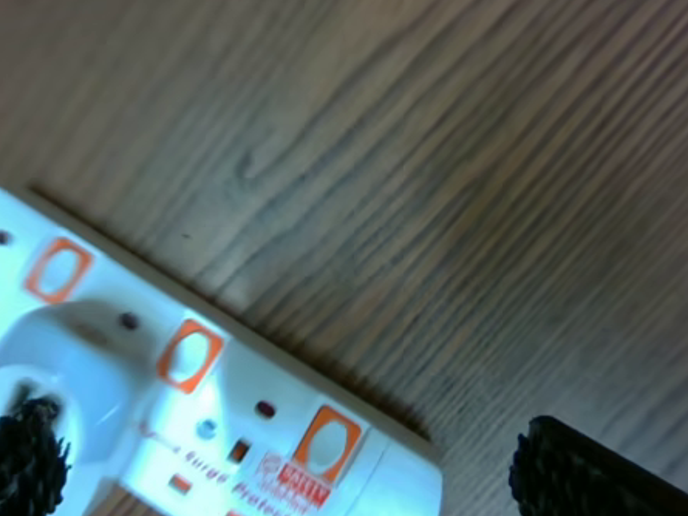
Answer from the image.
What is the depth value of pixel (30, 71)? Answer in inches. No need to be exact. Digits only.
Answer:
7
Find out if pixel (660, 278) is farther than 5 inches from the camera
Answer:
yes
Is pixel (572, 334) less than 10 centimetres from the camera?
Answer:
no
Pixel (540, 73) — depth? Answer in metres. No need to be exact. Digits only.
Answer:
0.17
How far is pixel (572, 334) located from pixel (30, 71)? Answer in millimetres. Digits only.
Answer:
223
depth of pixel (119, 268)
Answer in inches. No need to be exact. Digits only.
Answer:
7
